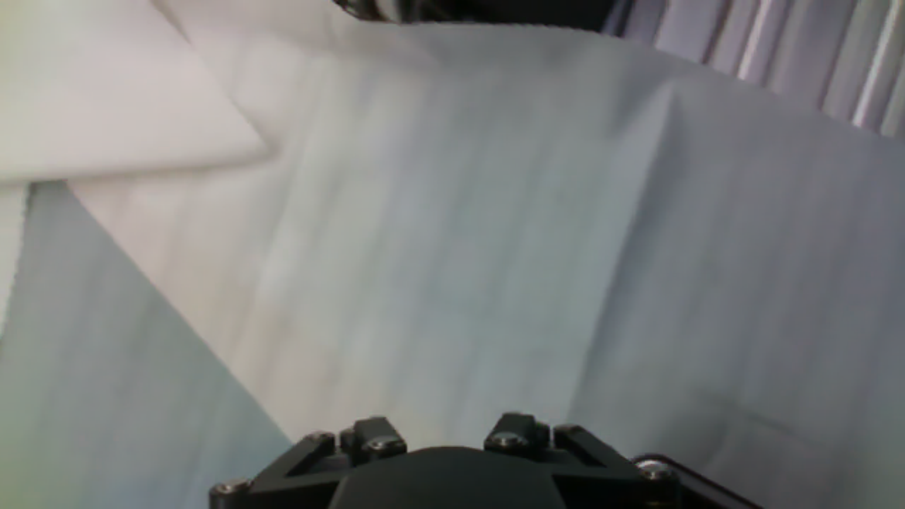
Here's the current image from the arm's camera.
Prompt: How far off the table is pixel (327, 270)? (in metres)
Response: 0.000 meters

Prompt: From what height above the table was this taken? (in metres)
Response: 0.406 meters

